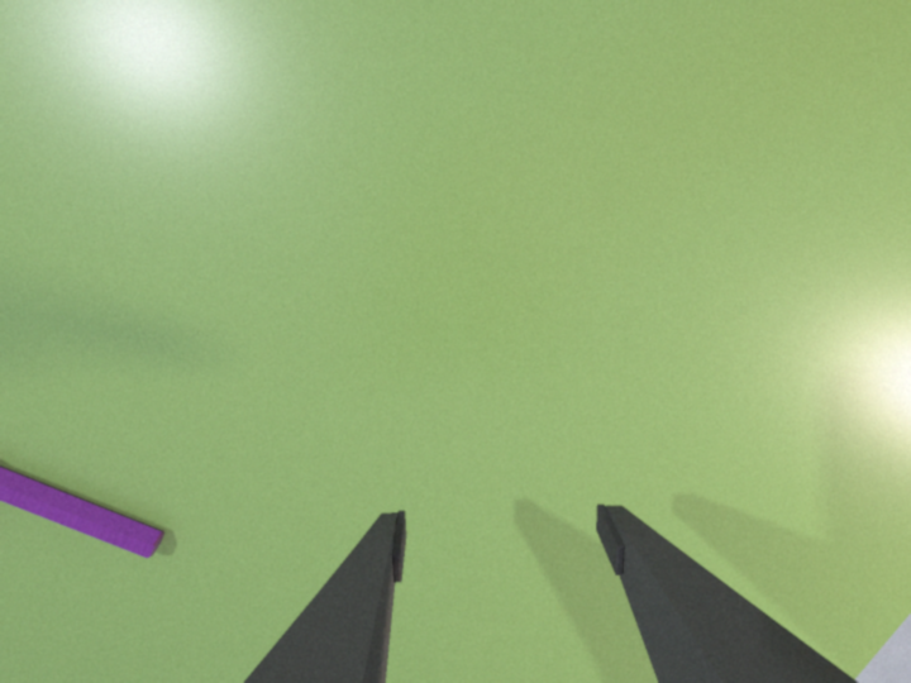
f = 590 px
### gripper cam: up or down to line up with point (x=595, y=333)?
up

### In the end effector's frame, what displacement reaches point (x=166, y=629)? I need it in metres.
left 0.106m, down 0.074m and forward 0.055m

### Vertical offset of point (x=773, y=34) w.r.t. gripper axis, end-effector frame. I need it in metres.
up 0.110m

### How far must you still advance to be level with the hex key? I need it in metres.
0.048m

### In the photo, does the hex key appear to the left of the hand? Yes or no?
yes

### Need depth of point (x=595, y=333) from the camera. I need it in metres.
0.181m

